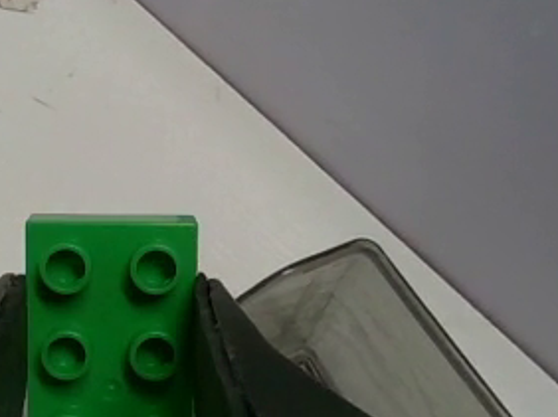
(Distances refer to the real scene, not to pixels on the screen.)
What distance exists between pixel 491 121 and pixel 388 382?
0.337ft

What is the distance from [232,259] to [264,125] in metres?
0.078

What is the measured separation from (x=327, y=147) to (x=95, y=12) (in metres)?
0.133

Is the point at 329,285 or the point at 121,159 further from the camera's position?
the point at 121,159

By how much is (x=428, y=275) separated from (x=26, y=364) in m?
0.236

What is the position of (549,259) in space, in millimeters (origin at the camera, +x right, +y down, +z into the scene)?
(100, 19, 313)

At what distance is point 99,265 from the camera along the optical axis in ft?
0.458

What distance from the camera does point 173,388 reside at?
14.4cm

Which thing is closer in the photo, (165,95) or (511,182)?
(511,182)

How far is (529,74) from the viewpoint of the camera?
0.281 metres

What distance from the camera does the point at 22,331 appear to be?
13.0cm

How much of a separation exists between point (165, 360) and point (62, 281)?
0.024 metres

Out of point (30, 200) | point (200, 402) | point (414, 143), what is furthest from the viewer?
point (414, 143)

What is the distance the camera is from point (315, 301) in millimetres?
274

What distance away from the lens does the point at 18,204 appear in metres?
0.301

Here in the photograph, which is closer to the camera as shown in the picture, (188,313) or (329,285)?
(188,313)

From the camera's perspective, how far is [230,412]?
0.087 metres

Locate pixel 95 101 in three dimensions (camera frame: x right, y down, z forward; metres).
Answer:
(-0.083, -0.049, 0.344)

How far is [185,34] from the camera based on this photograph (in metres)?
0.381

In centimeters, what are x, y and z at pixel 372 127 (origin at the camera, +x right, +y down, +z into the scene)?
(3.8, -3.4, 33.6)

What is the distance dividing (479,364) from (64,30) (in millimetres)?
238

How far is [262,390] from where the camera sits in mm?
93

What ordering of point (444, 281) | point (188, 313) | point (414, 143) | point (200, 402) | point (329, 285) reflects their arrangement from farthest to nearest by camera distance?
point (444, 281), point (414, 143), point (329, 285), point (188, 313), point (200, 402)
